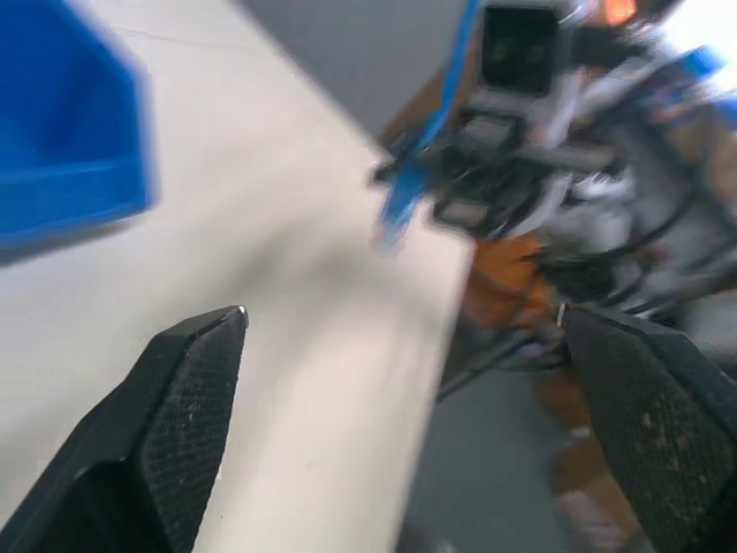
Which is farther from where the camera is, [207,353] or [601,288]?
[601,288]

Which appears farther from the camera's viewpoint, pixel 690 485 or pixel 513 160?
pixel 513 160

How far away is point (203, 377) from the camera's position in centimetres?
7.7

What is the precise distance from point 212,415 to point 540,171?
17.7 centimetres

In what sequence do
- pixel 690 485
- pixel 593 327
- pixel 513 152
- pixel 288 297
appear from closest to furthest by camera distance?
pixel 690 485 → pixel 593 327 → pixel 513 152 → pixel 288 297

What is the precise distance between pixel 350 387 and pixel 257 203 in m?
0.153

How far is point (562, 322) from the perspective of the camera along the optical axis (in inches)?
4.22

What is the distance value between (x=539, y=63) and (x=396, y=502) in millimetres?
240

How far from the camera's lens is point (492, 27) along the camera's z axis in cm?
20.9

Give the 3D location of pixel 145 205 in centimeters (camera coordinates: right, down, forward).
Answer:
(-10.8, -3.5, 21.9)

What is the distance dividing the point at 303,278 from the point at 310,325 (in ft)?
0.134

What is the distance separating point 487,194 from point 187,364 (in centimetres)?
17.4

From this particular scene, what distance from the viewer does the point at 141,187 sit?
21.7 centimetres

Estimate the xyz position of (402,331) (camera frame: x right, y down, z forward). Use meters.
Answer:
(0.027, 0.043, 0.366)

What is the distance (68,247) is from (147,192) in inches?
1.78

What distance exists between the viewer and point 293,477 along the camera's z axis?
0.220 meters

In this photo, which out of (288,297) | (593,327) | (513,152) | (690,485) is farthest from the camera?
(288,297)

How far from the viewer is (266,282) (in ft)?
0.959

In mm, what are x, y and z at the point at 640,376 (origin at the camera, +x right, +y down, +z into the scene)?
(44, 16, 73)

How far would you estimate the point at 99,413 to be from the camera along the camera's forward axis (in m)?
0.061

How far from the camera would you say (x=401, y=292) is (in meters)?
0.402

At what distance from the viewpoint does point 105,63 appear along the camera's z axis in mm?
217

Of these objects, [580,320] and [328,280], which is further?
[328,280]
